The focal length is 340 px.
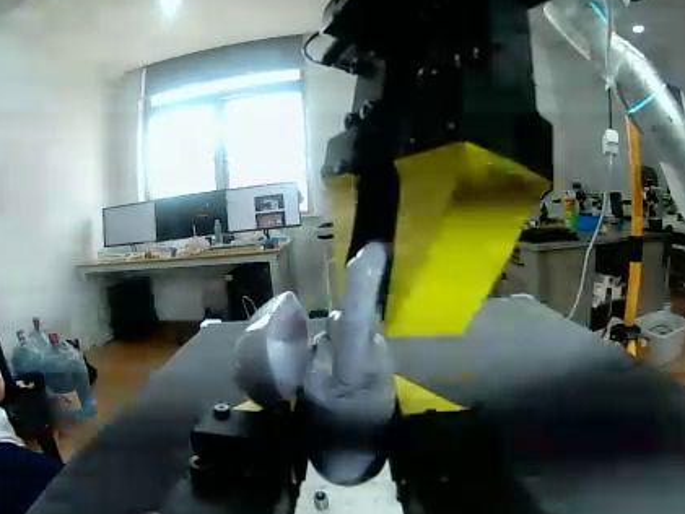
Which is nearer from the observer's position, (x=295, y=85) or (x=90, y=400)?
(x=90, y=400)

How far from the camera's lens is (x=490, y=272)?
61 millimetres

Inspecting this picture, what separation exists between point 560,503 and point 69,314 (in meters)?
2.97

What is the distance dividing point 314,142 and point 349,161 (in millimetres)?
2857

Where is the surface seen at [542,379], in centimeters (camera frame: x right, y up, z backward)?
(23.8, -14.8, -34.0)

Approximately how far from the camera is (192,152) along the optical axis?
2838mm

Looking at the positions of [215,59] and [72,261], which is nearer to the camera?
[72,261]

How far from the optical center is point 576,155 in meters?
2.55

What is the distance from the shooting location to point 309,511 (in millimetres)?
198

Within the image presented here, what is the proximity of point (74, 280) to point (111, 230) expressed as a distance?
56.4 cm

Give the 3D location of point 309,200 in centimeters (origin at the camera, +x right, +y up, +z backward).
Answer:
(-27.4, 47.1, -284.8)

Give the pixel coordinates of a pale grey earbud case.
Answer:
[347,425]

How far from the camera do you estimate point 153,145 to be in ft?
9.26

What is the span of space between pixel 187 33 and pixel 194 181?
1356 millimetres

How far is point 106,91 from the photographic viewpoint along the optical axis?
7.957 feet

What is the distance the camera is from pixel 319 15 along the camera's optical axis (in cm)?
227.1

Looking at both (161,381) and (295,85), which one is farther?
(295,85)

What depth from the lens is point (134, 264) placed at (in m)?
2.10
